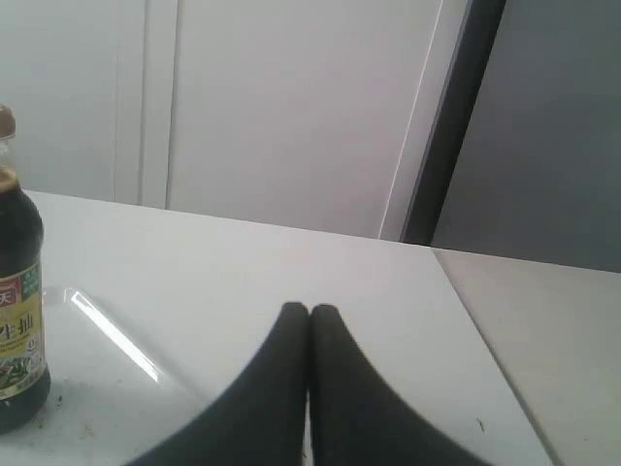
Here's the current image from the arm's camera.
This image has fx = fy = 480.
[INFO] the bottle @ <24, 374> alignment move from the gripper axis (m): left: 0.20, down: 0.15
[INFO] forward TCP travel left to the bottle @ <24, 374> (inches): 7
